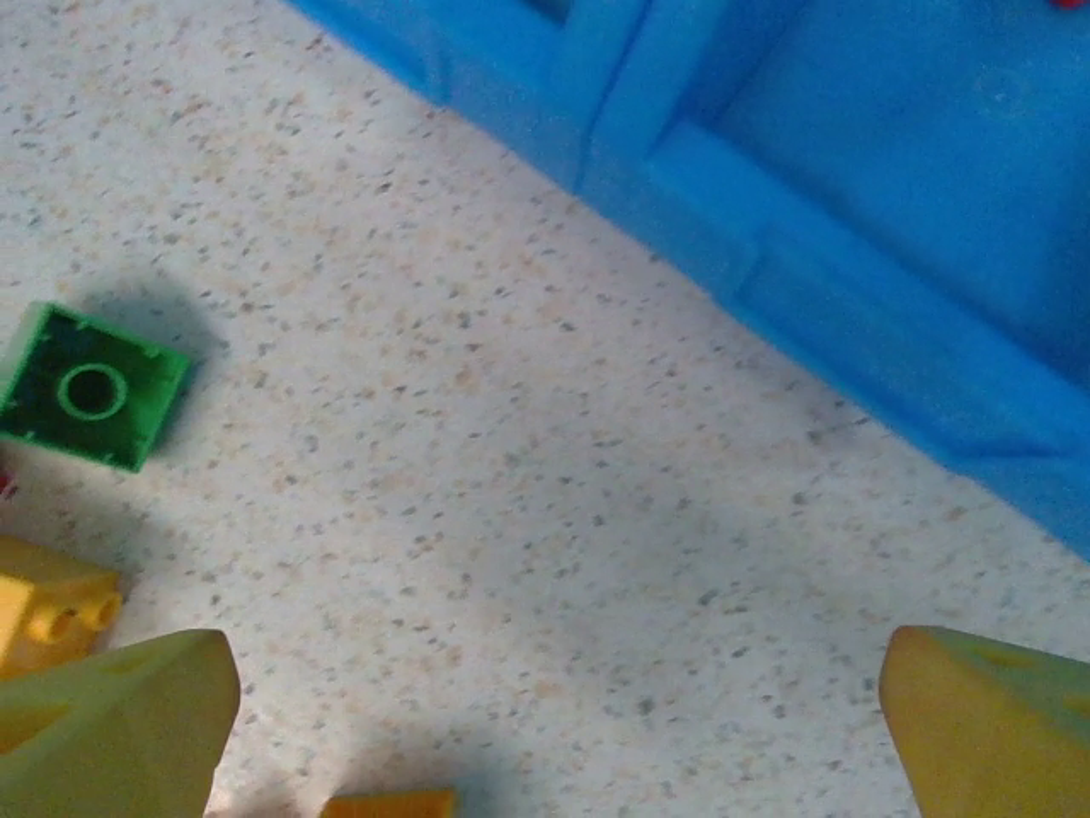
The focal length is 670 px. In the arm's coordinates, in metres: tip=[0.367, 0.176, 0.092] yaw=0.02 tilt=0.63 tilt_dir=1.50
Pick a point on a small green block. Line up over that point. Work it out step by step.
Small green block: pixel (89, 387)
Where the gripper would land: (535, 604)
Error right in the picture ≈ -0.109 m
Error up in the picture ≈ 0.053 m
Picture right, in the arm's axes = (cos(yaw), sin(yaw)) = (cos(0.02), sin(0.02)) = (1.000, 0.020)
Picture up, in the arm's axes = (-sin(yaw), cos(yaw)) = (-0.020, 1.000)
Move = error right · picture right + error up · picture up = -0.109 · (1.000, 0.020) + 0.053 · (-0.020, 1.000) = (-0.110, 0.051) m
Target = tip + move = (0.367, 0.176) + (-0.110, 0.051) = (0.257, 0.227) m
Distance to move = √((-0.110)² + 0.051²) = 0.121 m
Lined up already (within 0.02 m)? 0.121 ≥ 0.02, so no
